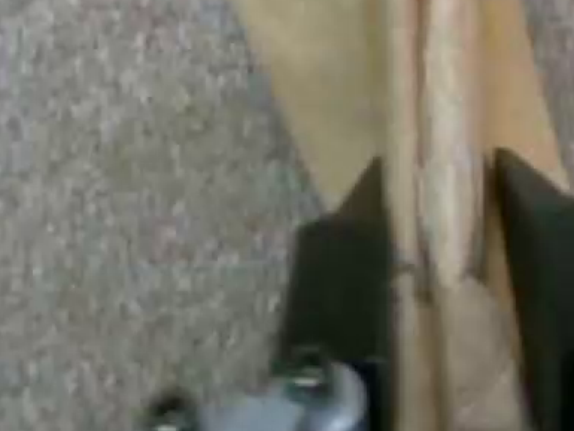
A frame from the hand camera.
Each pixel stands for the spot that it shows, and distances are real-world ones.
Q: Quick check: how far is the spot at <20, 199> from the spot at <318, 388>? Use a full sentence.
A: The 3D distance between the spot at <20, 199> and the spot at <318, 388> comes to 3.0 in.
Q: quick q: the spot at <453, 137> farther from cam than the spot at <318, 388>?
A: yes
Q: Depth of the spot at <20, 199> from the viewer? Use a full sentence.
A: The range from the camera to the spot at <20, 199> is 5.6 in.
Q: i need the depth for the spot at <63, 33>
Use a full sentence.
A: The estimated depth of the spot at <63, 33> from the camera is 6.0 in.
Q: Distance of the spot at <392, 131> from the lens? Use a full sentence.
A: From the viewpoint of this photo, the spot at <392, 131> is 4.7 in away.
Q: Compute the depth of the spot at <565, 90> in camera coordinates. Use a full sentence.
A: The spot at <565, 90> appears at a camera distance of 5.8 in.
Q: i need the depth for the spot at <154, 355>
Use a full sentence.
A: The spot at <154, 355> has a depth from the camera of 5.3 in.
